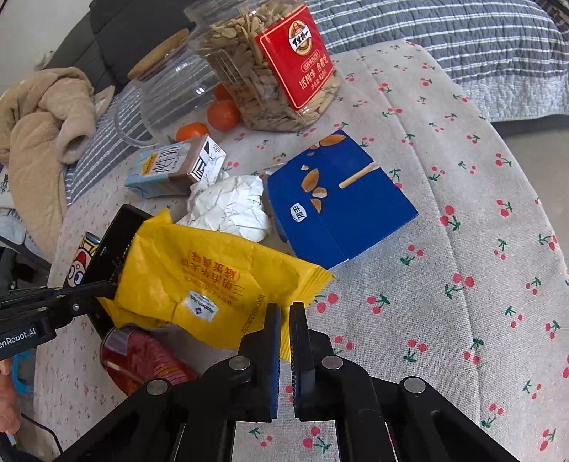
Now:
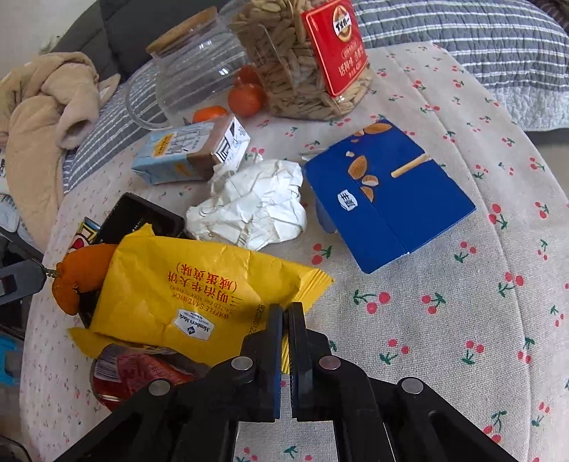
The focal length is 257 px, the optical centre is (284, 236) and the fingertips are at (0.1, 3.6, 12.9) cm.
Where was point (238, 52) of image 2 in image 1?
[210, 71]
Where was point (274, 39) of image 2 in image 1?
[236, 61]
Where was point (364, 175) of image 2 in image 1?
[315, 188]
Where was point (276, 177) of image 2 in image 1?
[236, 190]
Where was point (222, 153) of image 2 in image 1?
[198, 172]
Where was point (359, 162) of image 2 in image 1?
[312, 176]
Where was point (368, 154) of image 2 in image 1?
[321, 167]
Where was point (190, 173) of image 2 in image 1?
[174, 189]
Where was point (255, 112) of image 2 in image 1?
[233, 126]
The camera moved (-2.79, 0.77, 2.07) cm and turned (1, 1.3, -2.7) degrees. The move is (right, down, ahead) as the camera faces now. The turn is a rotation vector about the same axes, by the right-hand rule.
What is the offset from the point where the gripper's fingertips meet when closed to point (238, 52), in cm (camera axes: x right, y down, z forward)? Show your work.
Match in image 1: (210, 71)
Lens distortion: too large to triangulate
Depth by eye ≈ 19.4 cm
Right of the camera ≈ -4.3 cm
Down from the camera ≈ -17.3 cm
Offset = (right, down, depth) - fingertips = (-4.3, -17.3, 19.4) - (0.1, 3.6, 12.9) = (-4.4, -20.9, 6.5) cm
If I closed now, would that point be between the fingertips? no
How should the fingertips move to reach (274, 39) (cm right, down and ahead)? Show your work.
Match in image 1: (236, 61)
Lens distortion: too large to triangulate
Depth by eye ≈ 14.7 cm
Right of the camera ≈ -0.7 cm
Down from the camera ≈ -14.4 cm
Offset = (right, down, depth) - fingertips = (-0.7, -14.4, 14.7) - (0.1, 3.6, 12.9) = (-0.8, -18.0, 1.8) cm
If I closed now, would that point be between the fingertips? no
